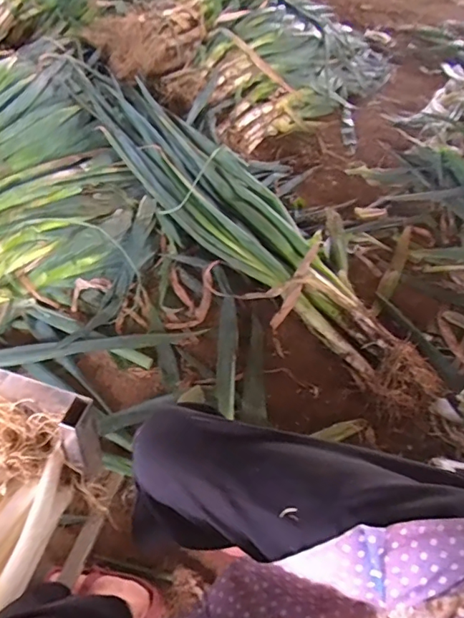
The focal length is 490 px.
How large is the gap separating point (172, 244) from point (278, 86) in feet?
2.191

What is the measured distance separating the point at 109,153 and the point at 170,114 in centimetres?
20.8

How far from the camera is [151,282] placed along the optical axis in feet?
3.494

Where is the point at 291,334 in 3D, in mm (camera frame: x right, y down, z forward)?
(122, 52, 1002)

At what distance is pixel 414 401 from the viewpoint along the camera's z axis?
0.895 m

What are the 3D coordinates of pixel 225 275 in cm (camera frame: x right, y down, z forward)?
(-1.3, -7.3, 107.9)

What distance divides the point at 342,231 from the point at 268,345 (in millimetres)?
376

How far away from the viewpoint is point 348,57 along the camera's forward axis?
166.8cm

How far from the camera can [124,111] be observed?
47.41 inches

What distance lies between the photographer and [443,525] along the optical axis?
381 mm

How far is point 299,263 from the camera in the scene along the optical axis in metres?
1.088

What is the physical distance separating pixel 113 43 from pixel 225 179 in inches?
22.87

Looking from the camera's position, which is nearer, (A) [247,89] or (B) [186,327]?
(B) [186,327]

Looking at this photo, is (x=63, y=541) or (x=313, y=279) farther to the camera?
(x=313, y=279)

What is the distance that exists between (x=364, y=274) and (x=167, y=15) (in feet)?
3.151

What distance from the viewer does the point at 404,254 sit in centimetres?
118.1

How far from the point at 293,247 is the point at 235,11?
2.783 ft

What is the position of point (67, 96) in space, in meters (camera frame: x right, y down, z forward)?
(-0.401, -0.518, 1.198)

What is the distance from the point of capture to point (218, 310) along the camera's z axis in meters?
1.037

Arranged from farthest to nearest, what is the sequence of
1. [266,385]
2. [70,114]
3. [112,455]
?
[70,114], [266,385], [112,455]

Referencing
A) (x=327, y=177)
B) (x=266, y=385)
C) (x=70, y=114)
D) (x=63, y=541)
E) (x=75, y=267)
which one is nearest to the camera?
(x=63, y=541)

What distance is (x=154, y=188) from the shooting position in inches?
44.42

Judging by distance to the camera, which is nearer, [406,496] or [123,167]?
[406,496]
